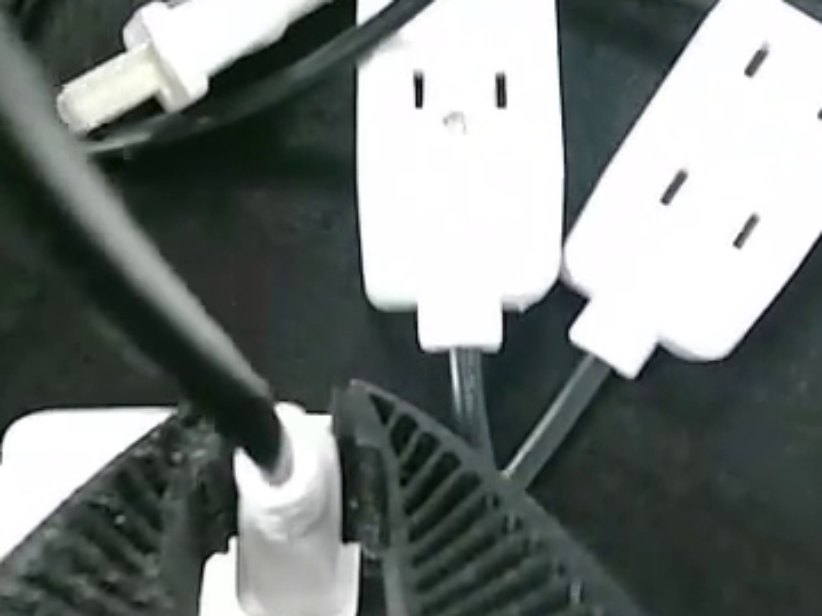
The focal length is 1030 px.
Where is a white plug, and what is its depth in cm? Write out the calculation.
Location: (756, 135)
Opposite edges: (628, 134), (807, 253)
Size in pixels = √((807 - 628)² + (253 - 134)²) = 215 px
Actual size ≈ 3.0 cm
Distance = focal length × actual size / size in pixels = 1030 × 3.0 / 215 = 14.4 cm
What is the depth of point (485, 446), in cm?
14.9
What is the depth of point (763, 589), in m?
0.156
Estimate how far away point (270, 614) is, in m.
0.127
